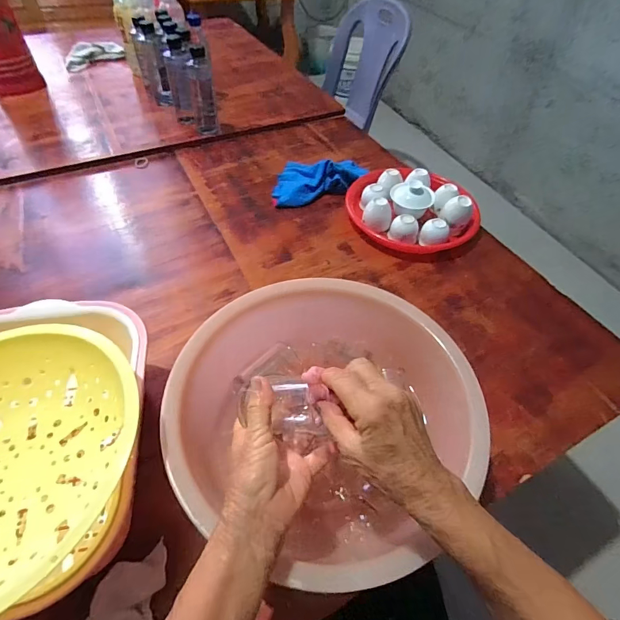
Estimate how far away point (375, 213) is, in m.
0.707
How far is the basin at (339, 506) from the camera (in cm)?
44.5
